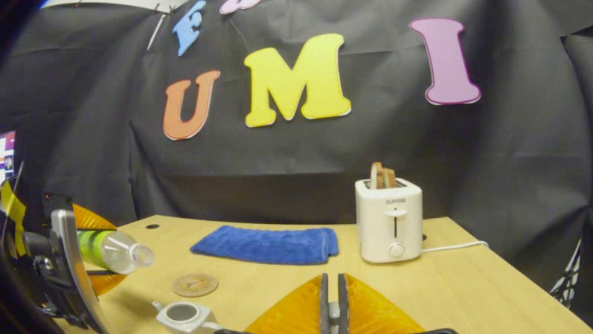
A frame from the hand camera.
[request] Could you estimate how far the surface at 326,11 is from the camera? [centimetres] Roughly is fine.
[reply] I'd say 66 centimetres.
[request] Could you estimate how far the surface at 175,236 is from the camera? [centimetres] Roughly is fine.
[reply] It's roughly 66 centimetres from the lens.
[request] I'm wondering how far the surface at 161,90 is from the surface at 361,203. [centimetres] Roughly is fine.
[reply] About 108 centimetres apart.
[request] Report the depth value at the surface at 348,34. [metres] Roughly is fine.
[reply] I'd say 0.62 metres.
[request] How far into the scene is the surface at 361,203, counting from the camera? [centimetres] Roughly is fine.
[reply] Somewhere near 43 centimetres.
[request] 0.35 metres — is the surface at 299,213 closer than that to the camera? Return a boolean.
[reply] false
